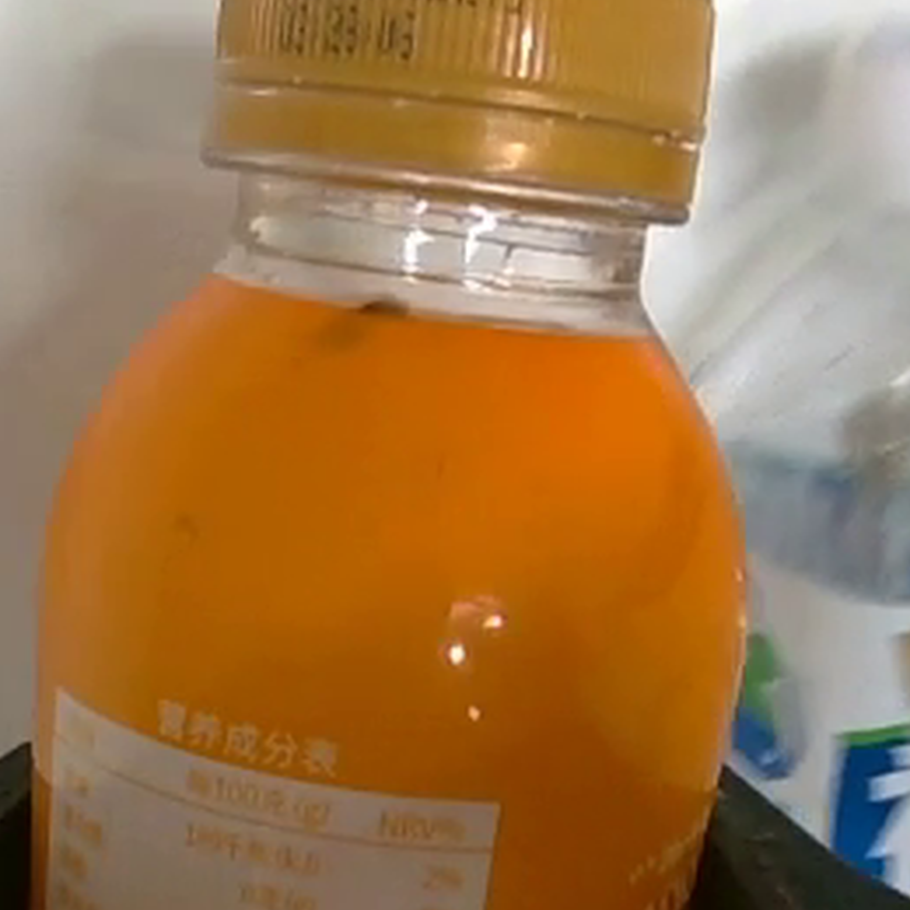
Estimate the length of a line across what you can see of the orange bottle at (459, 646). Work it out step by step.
Physical span ≈ 5.6 cm
Opposite edges: (39, 633), (735, 656)
Span in pixels = √((735 - 39)² + (656 - 633)²) = 696 px
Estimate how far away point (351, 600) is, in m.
0.10
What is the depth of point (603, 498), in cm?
10.1
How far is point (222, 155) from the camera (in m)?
0.10
